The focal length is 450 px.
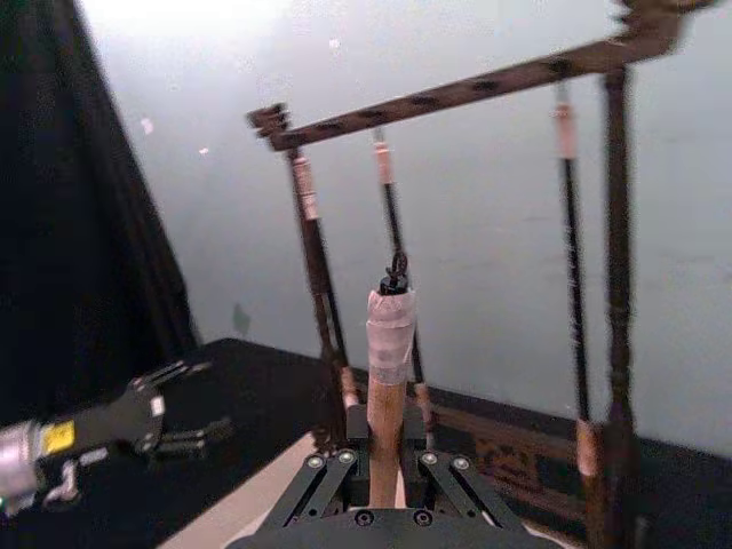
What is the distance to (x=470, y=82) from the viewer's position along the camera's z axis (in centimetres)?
25.5

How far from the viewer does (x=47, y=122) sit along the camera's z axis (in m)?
0.867

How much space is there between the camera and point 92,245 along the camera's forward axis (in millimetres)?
923

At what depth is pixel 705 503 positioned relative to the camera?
0.350 metres

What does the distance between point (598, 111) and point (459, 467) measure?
13.87 inches

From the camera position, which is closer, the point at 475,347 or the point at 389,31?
the point at 389,31

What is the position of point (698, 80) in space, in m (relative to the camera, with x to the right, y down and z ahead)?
(0.243, -0.141, 0.324)

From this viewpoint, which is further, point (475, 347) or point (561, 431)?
point (475, 347)

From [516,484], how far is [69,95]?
1.032 meters

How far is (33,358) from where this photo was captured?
33.88 inches

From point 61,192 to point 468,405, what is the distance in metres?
0.863

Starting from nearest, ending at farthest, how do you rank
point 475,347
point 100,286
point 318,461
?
point 318,461
point 475,347
point 100,286

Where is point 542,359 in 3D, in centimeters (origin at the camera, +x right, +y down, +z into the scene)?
(19.3, 9.1, 48.4)

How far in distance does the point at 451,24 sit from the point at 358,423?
16.21 inches

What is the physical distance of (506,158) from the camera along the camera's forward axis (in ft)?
1.432

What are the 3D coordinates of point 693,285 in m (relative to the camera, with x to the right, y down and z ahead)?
(0.273, 0.009, 0.368)

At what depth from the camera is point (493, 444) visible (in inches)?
13.07

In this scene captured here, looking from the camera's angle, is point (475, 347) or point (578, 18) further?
point (475, 347)

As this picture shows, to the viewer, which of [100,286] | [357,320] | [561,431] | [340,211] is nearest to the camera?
[561,431]

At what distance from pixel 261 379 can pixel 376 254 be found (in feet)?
0.959

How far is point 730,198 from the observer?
334mm

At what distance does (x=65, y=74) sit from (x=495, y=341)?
3.123 feet

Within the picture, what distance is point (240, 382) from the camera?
72.0 cm
